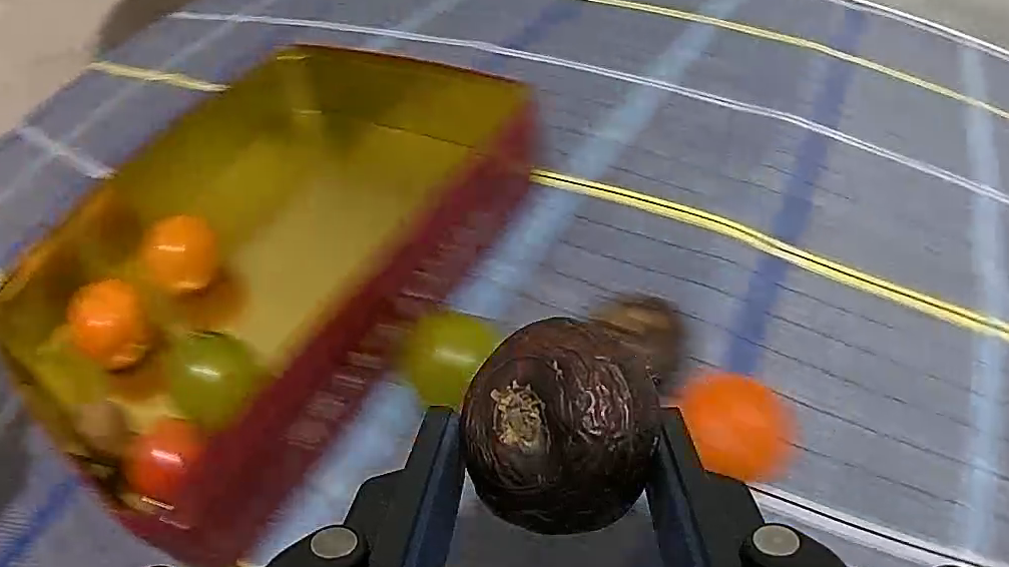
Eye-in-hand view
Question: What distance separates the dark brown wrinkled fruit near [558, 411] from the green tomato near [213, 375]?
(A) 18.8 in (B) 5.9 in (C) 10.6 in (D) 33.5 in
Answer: B

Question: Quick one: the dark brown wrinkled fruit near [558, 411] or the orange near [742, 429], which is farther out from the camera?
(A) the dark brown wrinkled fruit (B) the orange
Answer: B

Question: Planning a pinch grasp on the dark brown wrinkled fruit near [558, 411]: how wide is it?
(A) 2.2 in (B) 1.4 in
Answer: B

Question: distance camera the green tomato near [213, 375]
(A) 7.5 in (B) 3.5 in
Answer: A

